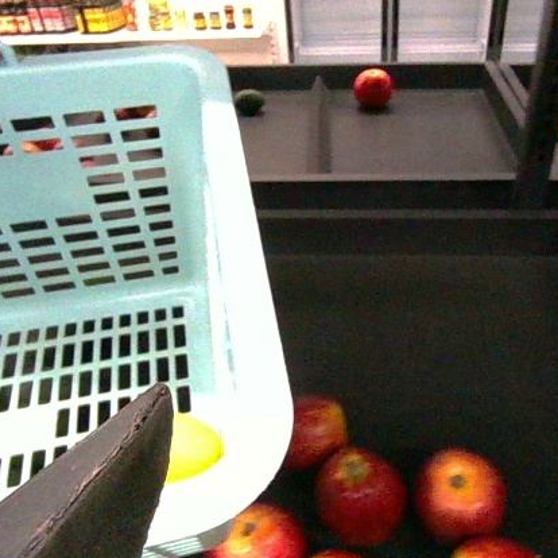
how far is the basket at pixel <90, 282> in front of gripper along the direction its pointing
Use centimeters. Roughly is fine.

30 cm

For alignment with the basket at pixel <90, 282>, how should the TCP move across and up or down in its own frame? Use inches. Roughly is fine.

left 9 in, then down 6 in

